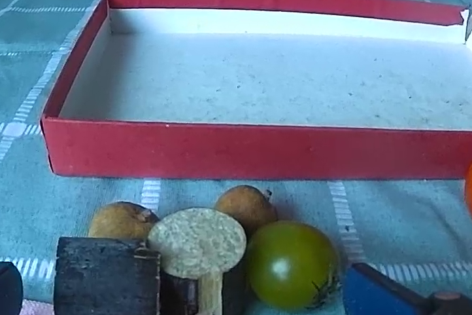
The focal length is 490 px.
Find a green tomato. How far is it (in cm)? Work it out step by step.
Pixel: (289, 260)
Opposite edges: (279, 308), (302, 223)
Size in the image = √((302 − 279)² + (308 − 223)²) = 88 px
Physical size ≈ 3.1 cm
Depth = focal length × physical size ÷ size in the image = 490 × 3.1 ÷ 88 = 17.3 cm
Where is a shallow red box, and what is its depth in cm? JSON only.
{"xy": [173, 82], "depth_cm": 31.4}
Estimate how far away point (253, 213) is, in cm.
18.8
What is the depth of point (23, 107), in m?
0.300
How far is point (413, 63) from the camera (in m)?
0.340
